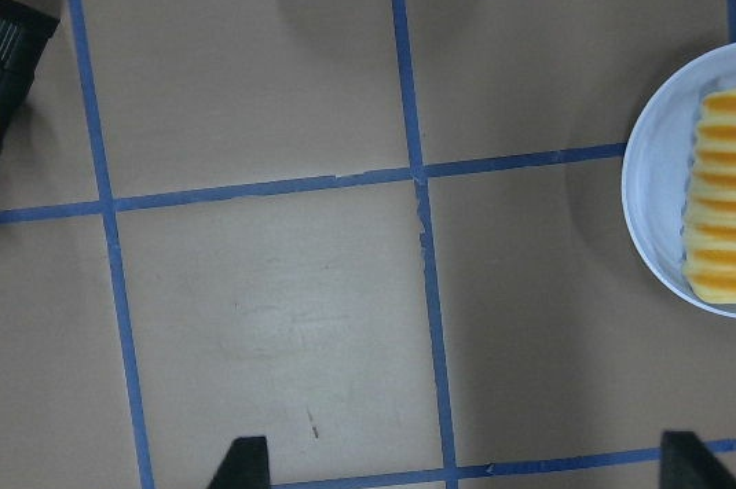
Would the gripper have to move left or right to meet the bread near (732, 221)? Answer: right
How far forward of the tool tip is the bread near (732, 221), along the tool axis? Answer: approx. 28.1 centimetres
